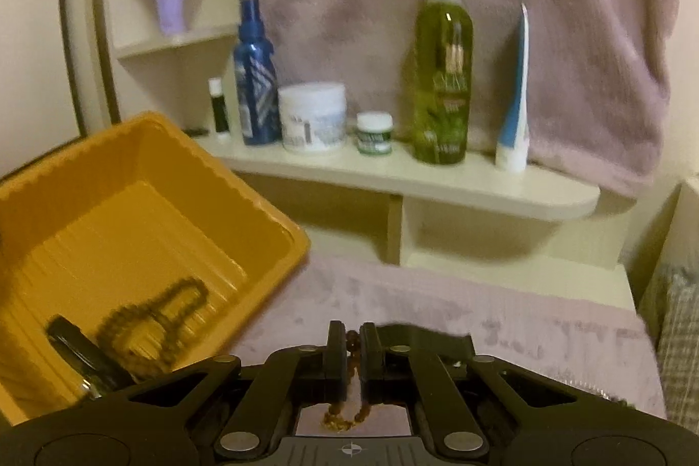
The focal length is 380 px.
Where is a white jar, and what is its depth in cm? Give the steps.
Location: (313, 117)
Opposite edges: (280, 118), (345, 115)
Span in the image = √((345 − 280)² + (118 − 115)²) = 65 px
Actual span ≈ 6.1 cm
Depth = focal length × actual span ÷ span in the image = 380 × 6.1 ÷ 65 = 35.7 cm
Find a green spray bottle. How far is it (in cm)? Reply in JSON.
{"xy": [443, 66], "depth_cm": 27.1}
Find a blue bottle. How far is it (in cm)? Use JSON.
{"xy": [255, 76], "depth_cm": 33.9}
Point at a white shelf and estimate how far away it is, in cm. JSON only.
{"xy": [403, 183], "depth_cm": 30.1}
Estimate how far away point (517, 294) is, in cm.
31.3
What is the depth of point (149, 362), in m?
0.254
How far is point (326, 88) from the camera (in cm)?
33.5
